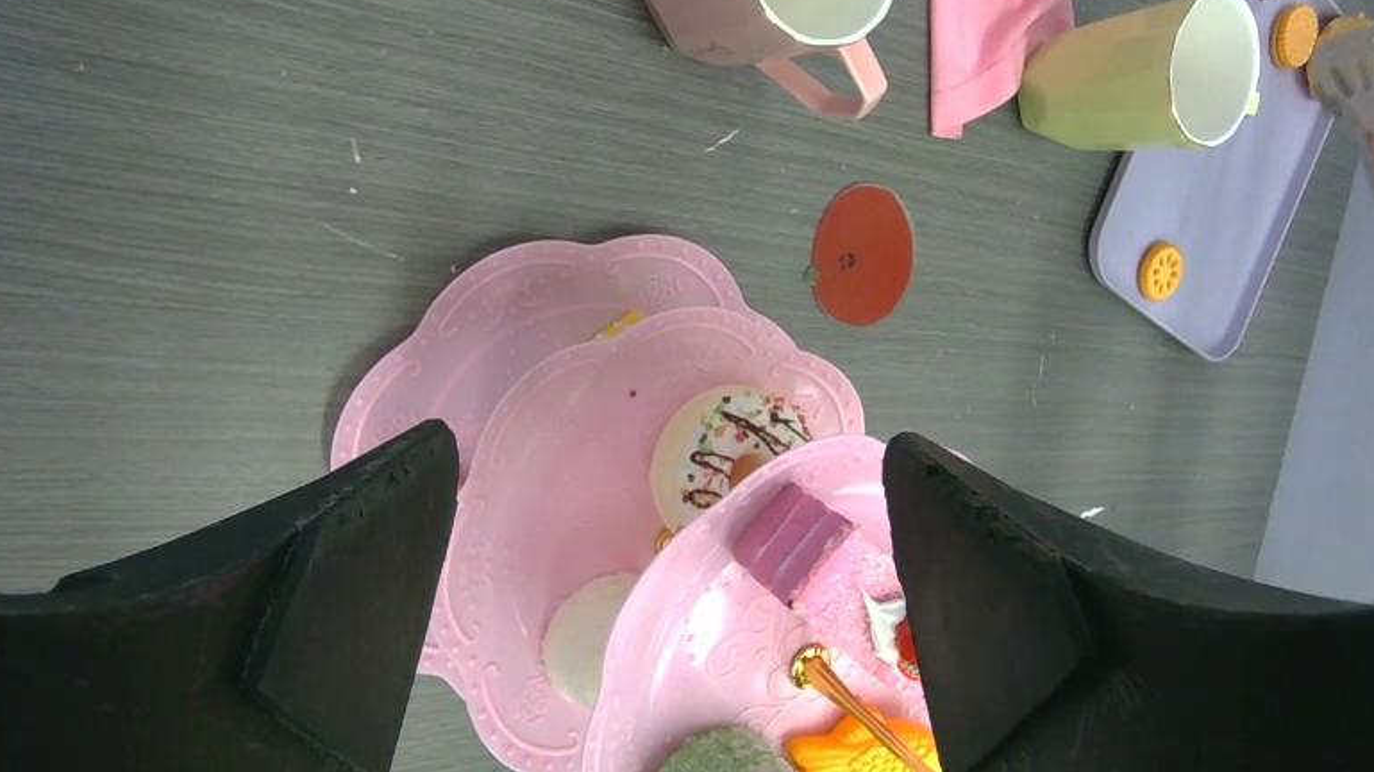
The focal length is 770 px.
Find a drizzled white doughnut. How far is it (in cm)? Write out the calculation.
Location: (726, 444)
Edge pixels: (650, 489), (782, 397)
Span in pixels = √((782 - 650)² + (489 - 397)²) = 161 px
True span ≈ 6.4 cm
Depth = focal length · true span / span in pixels = 770 · 6.4 / 161 = 30.6 cm
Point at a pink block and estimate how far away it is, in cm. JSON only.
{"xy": [788, 538], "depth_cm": 19.9}
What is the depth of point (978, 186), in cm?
50.9
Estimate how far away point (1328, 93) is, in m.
0.624
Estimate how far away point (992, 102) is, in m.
0.482
